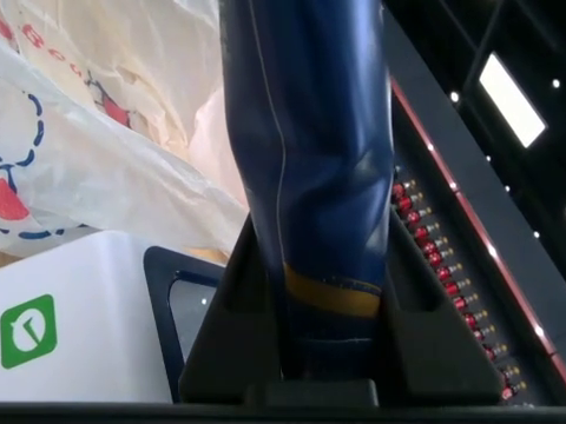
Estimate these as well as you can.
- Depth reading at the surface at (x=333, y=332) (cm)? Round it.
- 7 centimeters
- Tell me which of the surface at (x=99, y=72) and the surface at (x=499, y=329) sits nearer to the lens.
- the surface at (x=99, y=72)
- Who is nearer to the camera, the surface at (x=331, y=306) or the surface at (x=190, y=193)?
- the surface at (x=331, y=306)
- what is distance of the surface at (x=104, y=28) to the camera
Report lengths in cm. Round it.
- 35 centimeters
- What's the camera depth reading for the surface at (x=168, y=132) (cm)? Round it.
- 37 centimeters
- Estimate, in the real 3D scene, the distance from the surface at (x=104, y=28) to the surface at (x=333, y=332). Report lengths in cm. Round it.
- 38 centimeters
